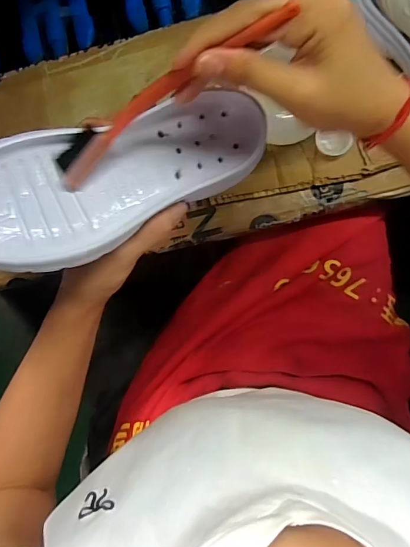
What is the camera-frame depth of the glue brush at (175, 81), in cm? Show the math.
Edges: (62, 180), (290, 1)
Real span across the line of sight ≈ 17.0 cm
Apparent span = √((290 - 62)² + (180 - 1)²) = 290 px
Focal length ≈ 410 px
Distance from the camera = focal length × real span / apparent span = 410 × 17.0 / 290 = 24.0 cm
